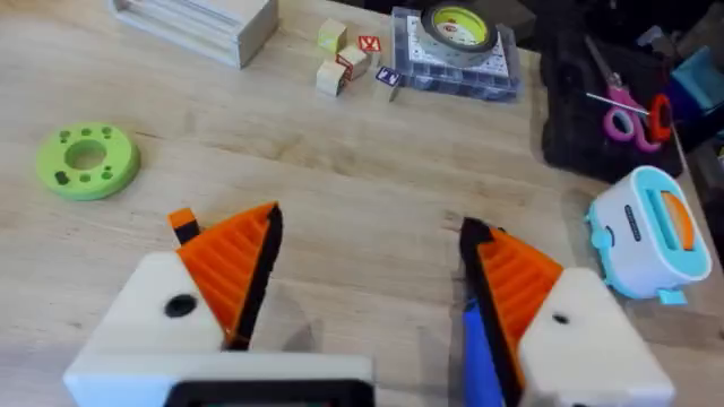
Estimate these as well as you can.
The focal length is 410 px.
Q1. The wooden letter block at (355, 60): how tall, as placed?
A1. 3.2 centimeters

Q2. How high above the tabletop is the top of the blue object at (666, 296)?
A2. 6.5 centimeters

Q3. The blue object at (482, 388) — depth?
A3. 36.6 centimeters

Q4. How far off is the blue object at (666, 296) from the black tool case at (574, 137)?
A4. 20.7 centimeters

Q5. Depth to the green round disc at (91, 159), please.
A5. 43.6 centimeters

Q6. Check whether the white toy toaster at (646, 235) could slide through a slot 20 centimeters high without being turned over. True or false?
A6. true

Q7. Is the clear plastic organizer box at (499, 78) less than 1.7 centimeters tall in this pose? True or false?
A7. false

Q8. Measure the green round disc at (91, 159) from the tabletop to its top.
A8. 2.1 centimeters

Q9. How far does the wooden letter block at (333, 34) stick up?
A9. 3.0 centimeters

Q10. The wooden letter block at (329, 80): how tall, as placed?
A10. 3.3 centimeters

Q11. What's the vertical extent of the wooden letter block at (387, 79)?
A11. 3.1 centimeters

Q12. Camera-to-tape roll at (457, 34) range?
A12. 59.2 centimeters

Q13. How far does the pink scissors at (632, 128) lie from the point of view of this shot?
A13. 52.5 centimeters

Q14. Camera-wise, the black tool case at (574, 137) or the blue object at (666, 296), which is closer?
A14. the blue object

